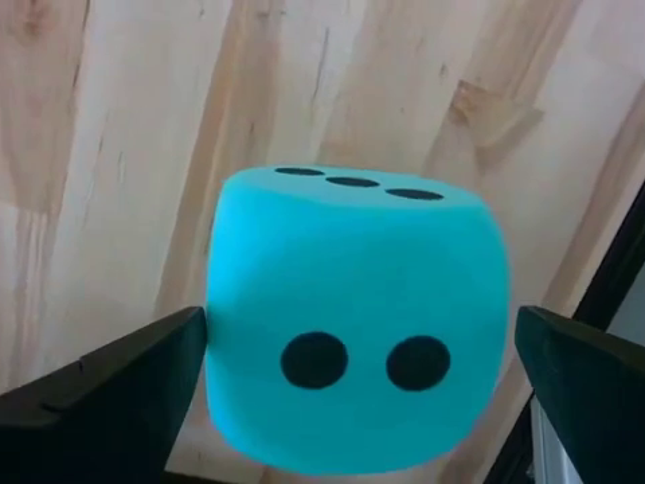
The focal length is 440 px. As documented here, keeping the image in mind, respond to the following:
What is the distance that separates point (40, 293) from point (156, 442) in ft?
0.41

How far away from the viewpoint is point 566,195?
18.4cm

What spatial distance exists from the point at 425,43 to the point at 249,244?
4.33 inches

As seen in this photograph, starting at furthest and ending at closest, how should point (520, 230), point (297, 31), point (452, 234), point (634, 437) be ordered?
1. point (520, 230)
2. point (297, 31)
3. point (452, 234)
4. point (634, 437)

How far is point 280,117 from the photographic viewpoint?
164 millimetres

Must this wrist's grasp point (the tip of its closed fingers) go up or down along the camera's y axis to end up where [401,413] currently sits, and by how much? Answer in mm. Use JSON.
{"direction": "down", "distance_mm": 24}

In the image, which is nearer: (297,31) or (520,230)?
(297,31)

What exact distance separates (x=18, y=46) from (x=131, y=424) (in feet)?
0.47

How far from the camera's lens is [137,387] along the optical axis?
0.07 metres

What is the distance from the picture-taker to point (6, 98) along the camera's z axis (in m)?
0.15

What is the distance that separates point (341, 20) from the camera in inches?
6.16

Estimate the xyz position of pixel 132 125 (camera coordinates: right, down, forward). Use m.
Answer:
(-0.070, -0.043, 0.160)

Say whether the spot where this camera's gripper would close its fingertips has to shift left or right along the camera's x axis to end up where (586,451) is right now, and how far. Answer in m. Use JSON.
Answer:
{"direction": "right", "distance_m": 0.040}

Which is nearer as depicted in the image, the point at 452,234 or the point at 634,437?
the point at 634,437

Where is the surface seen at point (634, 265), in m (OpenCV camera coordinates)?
(0.144, 0.011, 0.197)

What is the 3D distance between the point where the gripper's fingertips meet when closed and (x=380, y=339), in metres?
0.006

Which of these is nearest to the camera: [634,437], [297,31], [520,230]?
[634,437]

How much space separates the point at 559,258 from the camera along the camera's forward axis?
193 mm

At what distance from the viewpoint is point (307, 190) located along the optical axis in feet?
0.36

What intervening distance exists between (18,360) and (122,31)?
14.1 centimetres

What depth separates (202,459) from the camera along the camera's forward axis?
20.5 centimetres

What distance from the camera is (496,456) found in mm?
223

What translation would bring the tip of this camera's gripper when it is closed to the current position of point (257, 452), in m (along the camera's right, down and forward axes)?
(-0.028, 0.035, 0.003)

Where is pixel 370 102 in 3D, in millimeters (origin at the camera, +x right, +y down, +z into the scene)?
(18, -53, 166)

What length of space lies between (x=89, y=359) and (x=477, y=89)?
0.519ft

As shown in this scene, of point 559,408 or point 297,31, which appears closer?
point 559,408

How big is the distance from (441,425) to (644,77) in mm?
162
